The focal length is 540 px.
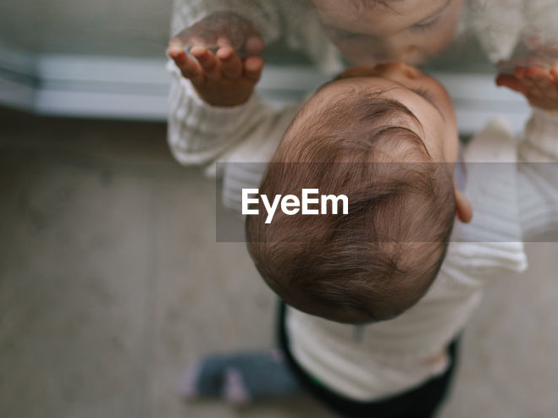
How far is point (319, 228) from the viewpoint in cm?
36

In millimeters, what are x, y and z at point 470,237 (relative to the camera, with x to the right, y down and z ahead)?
(165, 25, 447)

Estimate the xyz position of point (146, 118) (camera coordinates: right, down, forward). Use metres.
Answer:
(-0.17, -0.12, 0.75)

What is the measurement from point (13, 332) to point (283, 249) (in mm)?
673

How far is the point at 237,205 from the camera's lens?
44 centimetres

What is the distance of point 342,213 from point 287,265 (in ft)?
0.19

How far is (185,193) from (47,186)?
8.1 inches

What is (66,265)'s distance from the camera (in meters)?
0.88

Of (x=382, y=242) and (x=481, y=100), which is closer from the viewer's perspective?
(x=382, y=242)

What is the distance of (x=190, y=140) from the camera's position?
20.6 inches

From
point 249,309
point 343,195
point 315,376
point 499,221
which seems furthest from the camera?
point 249,309

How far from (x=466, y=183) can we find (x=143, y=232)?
0.55m

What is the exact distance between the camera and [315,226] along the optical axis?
1.18ft

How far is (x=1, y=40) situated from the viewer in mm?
685

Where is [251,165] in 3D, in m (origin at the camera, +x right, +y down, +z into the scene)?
(-0.02, -0.03, 0.44)

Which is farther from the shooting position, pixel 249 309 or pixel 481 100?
pixel 249 309

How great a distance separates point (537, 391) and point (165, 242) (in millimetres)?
601

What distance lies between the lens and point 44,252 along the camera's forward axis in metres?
0.89

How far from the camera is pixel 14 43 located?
0.69 m

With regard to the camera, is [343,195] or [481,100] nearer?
[343,195]

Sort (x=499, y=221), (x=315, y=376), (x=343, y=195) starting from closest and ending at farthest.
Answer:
(x=343, y=195), (x=499, y=221), (x=315, y=376)

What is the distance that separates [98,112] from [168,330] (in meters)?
0.33

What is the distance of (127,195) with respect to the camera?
856 mm
